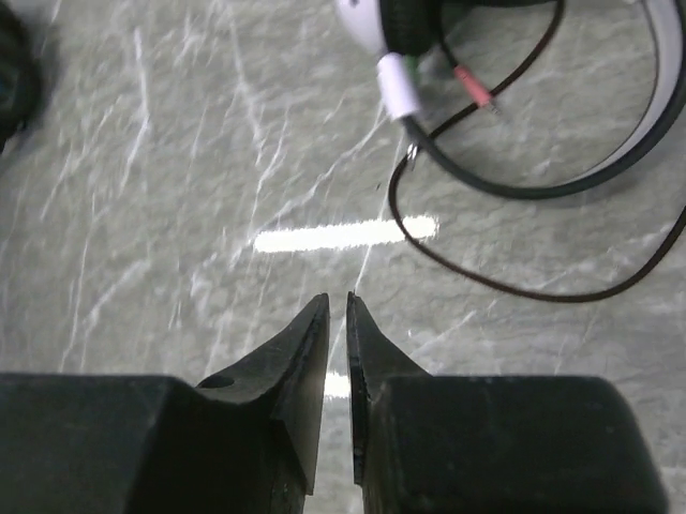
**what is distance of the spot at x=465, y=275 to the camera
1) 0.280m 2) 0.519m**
1

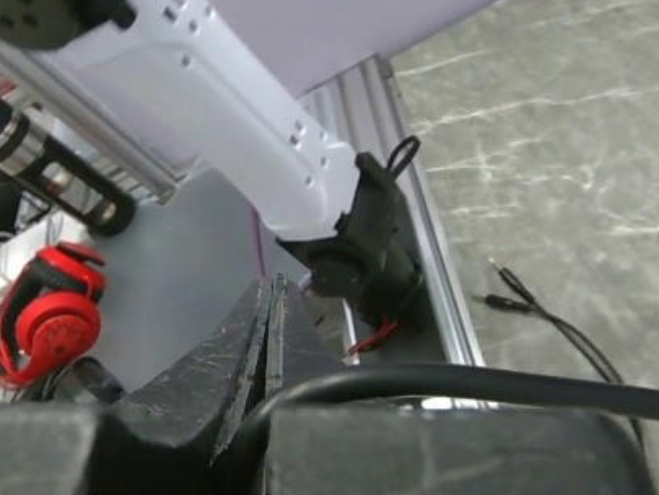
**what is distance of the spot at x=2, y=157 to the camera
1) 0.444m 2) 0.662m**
2

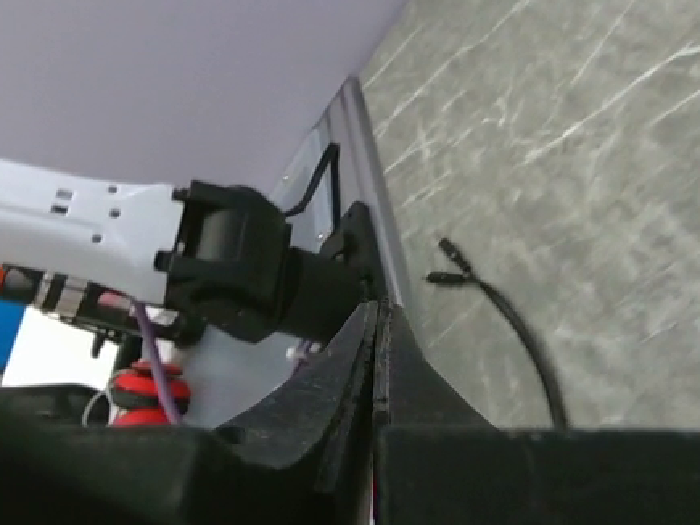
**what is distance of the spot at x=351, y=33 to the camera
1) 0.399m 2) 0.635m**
2

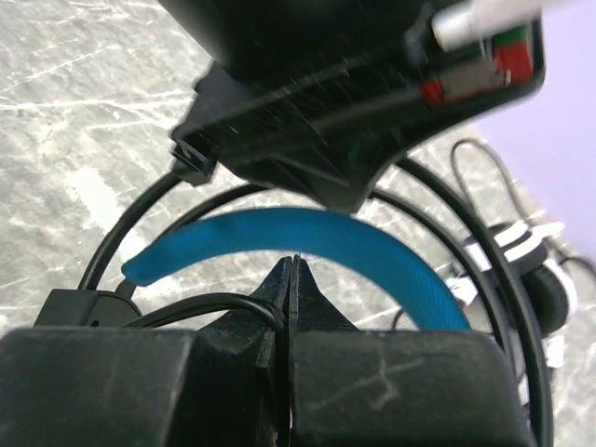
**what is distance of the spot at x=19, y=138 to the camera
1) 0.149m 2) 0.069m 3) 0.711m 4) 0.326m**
4

